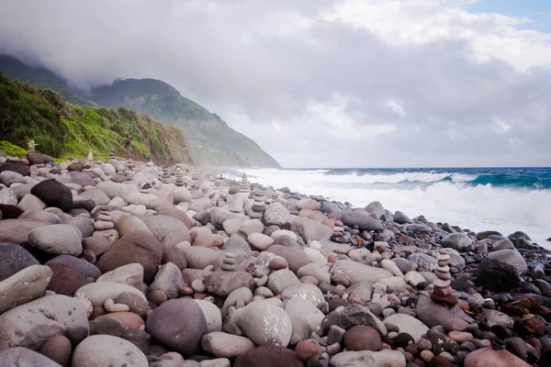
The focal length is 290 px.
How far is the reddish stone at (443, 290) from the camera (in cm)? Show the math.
Edge pixels: (432, 291), (452, 291)
Physical span ~ 25.7 cm
Span in pixels = 452 - 432 = 20 px
Distance from the camera = focal length * physical span / span in pixels = 290 * 25.7 / 20 = 372.6 cm
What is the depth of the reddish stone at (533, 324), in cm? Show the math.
Edge pixels: (522, 323), (545, 323)
Physical span ~ 25.8 cm
Span in pixels = 545 - 522 = 23 px
Distance from the camera = focal length * physical span / span in pixels = 290 * 25.8 / 23 = 325.3 cm
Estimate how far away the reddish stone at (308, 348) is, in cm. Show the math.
Edge pixels: (296, 354), (319, 344)
Physical span ~ 23.4 cm
Span in pixels = sqrt((319 - 296)**2 + (354 - 344)**2) = 25 px
Distance from the camera = focal length * physical span / span in pixels = 290 * 23.4 / 25 = 271.4 cm
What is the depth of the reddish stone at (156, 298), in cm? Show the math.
Edge pixels: (149, 301), (165, 292)
Physical span ~ 21.8 cm
Span in pixels = sqrt((165 - 149)**2 + (301 - 292)**2) = 18 px
Distance from the camera = focal length * physical span / span in pixels = 290 * 21.8 / 18 = 351.2 cm
